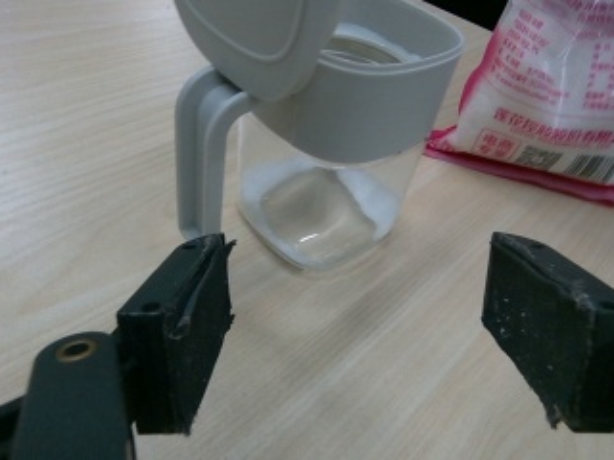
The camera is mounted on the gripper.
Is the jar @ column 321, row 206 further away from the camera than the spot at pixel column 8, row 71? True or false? False
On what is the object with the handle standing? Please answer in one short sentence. It is standing on a light surface with a wood-grain pattern.
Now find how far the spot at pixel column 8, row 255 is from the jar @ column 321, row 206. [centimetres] Somewhere around 14.9 cm.
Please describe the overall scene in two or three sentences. A clear container with a grey upper section, a grey handle and a raised lid stands on a light wood-grain surface, with some white material inside it. A pink and white printed bag lies behind it to the right. The two dark jaws of an open gripper are visible in the foreground.
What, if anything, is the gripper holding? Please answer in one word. Nothing
